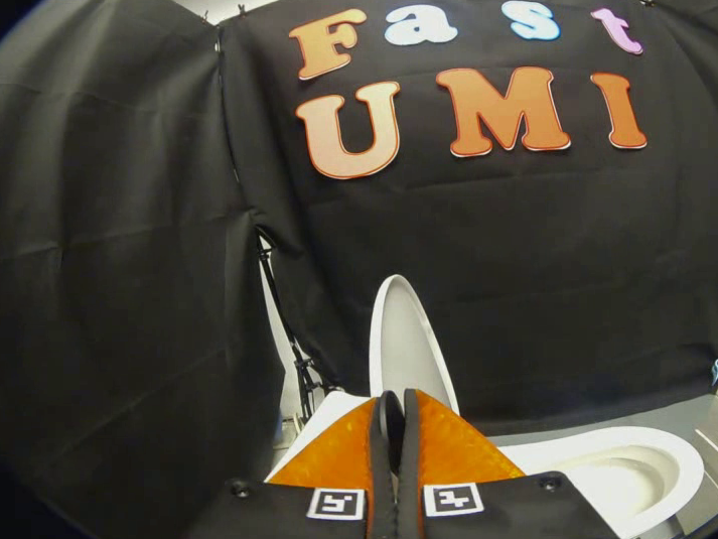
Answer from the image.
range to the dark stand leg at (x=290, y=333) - 132.1 centimetres.
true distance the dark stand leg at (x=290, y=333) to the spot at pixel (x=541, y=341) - 97.3 centimetres.
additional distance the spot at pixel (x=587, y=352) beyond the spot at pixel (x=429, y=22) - 16.1 centimetres.
